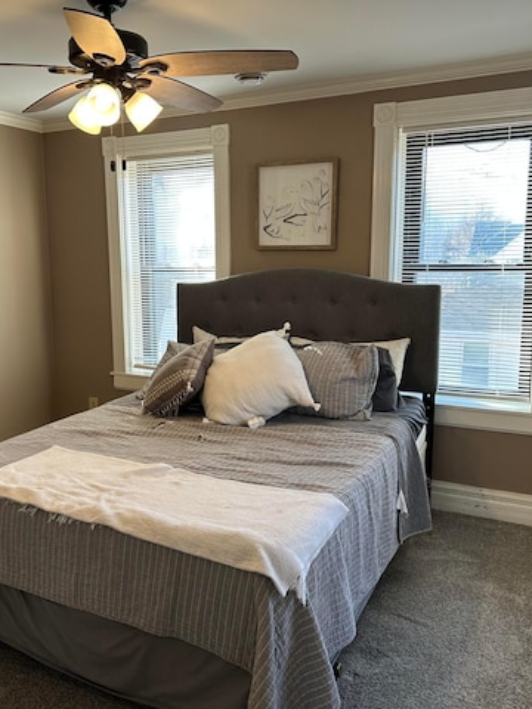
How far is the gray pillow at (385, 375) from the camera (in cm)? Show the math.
Edges: (385, 349), (385, 412)
True size ≈ 31.5 cm
Apparent size = 412 − 349 = 63 px
Focal length ≈ 640 px
Distance from the camera = focal length × true size ÷ apparent size = 640 × 31.5 ÷ 63 = 320.0 cm
